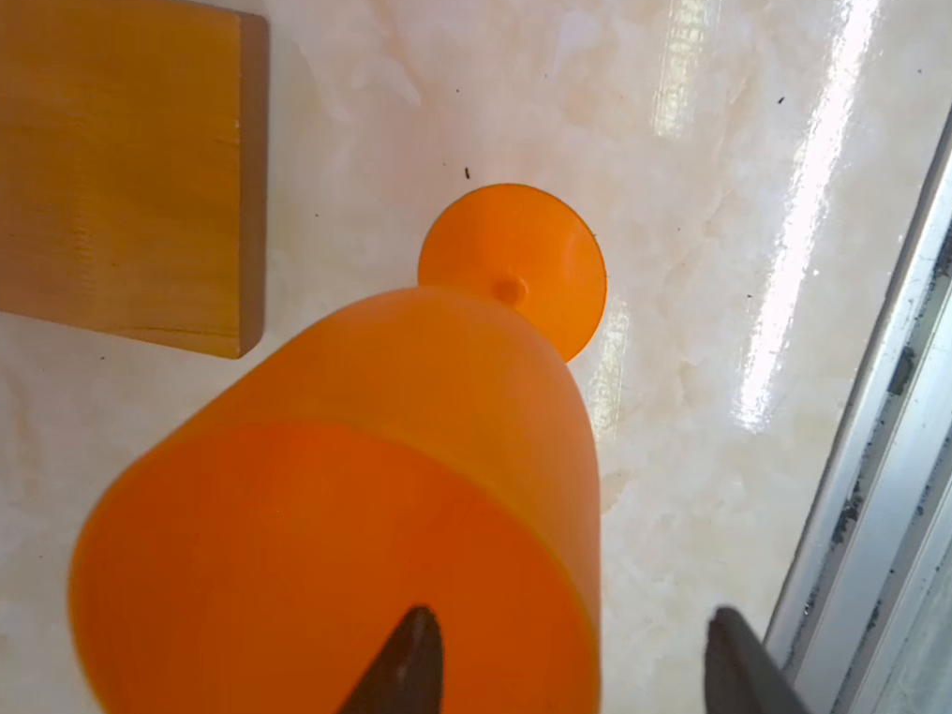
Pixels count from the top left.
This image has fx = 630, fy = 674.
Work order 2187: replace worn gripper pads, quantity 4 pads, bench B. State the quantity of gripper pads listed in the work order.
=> The work order lists 4 pads.
Checking alignment with the point at (81, 190): does the arm go left or right?
=> Easy: left.
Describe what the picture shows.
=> A large, open, orange cup-like object fills the lower left in front of dark gripper tips, with a round orange piece and a wooden block on a pale marbled surface and a metal track along the right side.
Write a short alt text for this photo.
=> An orange cup-like object held close to the camera above a pale marbled surface.
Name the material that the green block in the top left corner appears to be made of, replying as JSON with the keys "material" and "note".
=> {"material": "wood", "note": "The block in the top left corner is brownish orange, not green."}
